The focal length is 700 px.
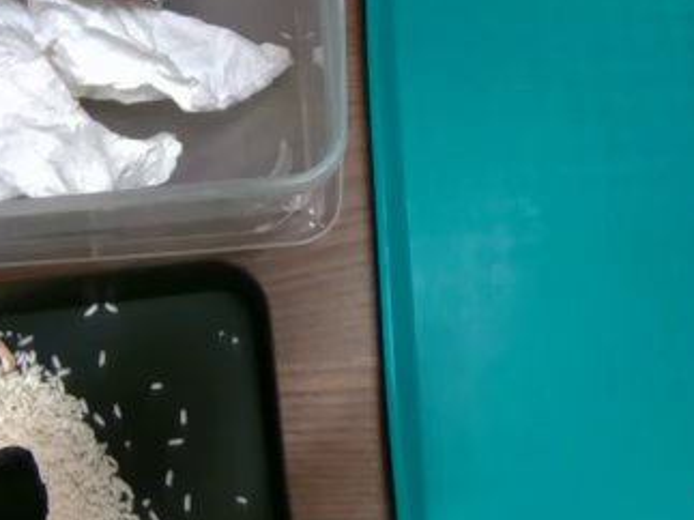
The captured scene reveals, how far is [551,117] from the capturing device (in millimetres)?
356

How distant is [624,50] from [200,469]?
0.986ft

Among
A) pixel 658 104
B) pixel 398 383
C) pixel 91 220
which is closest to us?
pixel 91 220

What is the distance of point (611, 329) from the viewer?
0.341m

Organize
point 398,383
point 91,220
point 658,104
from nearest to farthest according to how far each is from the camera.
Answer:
point 91,220, point 398,383, point 658,104

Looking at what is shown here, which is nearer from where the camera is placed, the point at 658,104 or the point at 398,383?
the point at 398,383

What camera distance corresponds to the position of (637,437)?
0.334 metres

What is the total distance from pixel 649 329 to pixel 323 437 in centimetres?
17.0

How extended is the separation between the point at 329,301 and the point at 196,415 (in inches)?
3.15

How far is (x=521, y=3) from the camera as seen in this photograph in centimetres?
36.4

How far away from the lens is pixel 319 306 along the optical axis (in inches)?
13.26

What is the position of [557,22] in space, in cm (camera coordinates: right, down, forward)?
(11.2, -12.7, 36.3)

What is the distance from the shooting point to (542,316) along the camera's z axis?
34.0 cm

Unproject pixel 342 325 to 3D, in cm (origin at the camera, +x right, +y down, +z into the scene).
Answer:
(-0.2, 3.1, 33.7)

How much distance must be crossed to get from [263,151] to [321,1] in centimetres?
10.4

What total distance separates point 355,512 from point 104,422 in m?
0.121

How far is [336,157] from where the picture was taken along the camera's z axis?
0.243 meters

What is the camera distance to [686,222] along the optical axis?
35.2 centimetres

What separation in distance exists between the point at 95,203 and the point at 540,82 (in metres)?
0.228

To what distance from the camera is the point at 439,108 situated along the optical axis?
0.353 metres

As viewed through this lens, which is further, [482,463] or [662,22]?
[662,22]

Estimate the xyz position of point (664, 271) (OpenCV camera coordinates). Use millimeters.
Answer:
(162, 6, 347)

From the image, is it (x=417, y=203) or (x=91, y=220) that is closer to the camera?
(x=91, y=220)
